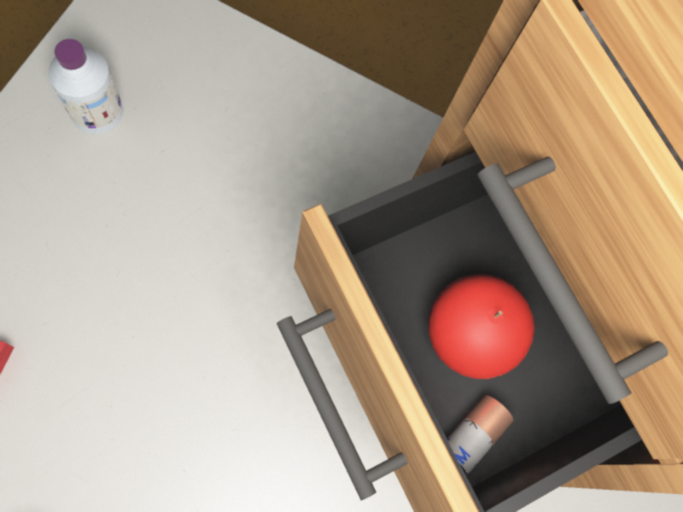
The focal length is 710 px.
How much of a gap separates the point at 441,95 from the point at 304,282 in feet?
4.078

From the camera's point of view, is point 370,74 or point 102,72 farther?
point 370,74

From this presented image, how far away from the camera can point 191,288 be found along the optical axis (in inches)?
32.25

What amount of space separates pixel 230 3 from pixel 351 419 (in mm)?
1200

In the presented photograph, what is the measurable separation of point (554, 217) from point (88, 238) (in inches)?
24.22

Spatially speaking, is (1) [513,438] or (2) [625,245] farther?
(1) [513,438]

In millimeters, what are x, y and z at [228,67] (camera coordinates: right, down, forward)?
(-145, -241, 906)

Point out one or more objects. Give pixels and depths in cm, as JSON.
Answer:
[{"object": "bottle", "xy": [85, 87], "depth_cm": 77.1}, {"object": "battery", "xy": [479, 432], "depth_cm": 47.6}]

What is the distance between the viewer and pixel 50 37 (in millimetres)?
892

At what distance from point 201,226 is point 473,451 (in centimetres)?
47.9

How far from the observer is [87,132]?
859 mm

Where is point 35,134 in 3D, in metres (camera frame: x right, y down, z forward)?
(-0.369, -0.147, 0.853)

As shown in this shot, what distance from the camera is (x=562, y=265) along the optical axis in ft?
1.217

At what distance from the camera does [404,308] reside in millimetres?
522

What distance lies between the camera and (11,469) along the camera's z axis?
74.3 centimetres

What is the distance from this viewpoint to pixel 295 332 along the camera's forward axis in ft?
1.456

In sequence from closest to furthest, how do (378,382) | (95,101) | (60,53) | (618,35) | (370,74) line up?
1. (618,35)
2. (378,382)
3. (60,53)
4. (95,101)
5. (370,74)

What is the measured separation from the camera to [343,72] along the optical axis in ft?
3.025
